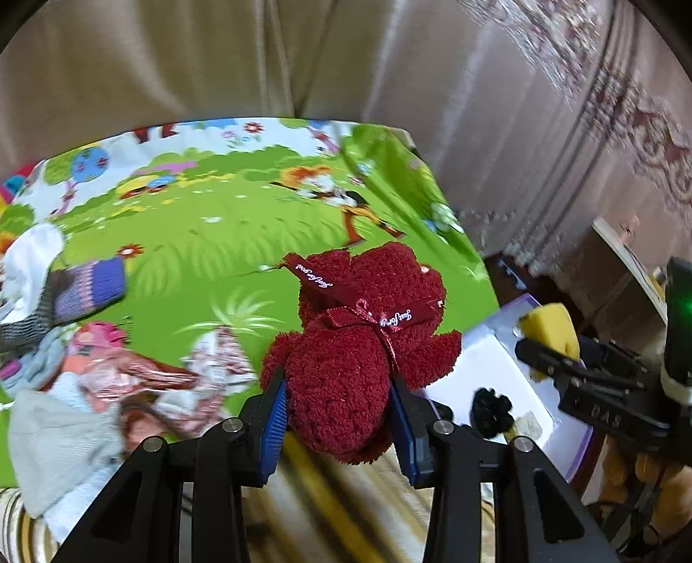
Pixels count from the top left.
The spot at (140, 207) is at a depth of 33.9 centimeters.
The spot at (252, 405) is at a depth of 8.4 centimeters.
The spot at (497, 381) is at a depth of 39.8 centimeters.
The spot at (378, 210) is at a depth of 46.2 centimeters.
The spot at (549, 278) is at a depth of 158.0 centimeters.
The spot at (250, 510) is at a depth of 10.4 centimeters.
